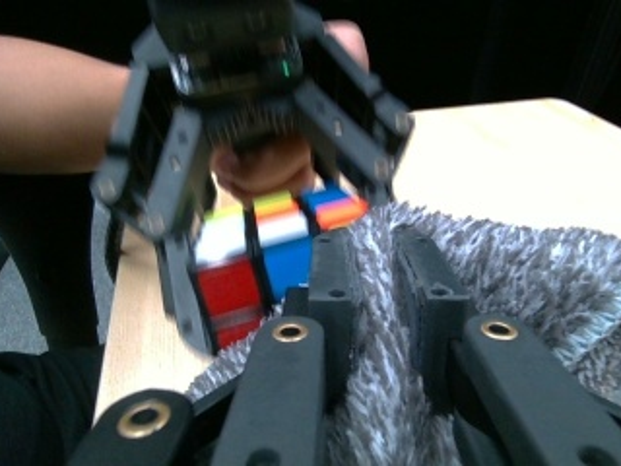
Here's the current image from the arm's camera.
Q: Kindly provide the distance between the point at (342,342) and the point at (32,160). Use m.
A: 0.328 m.
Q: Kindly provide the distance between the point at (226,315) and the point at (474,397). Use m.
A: 0.082 m.
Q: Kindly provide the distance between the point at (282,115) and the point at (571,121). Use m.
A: 0.532 m.
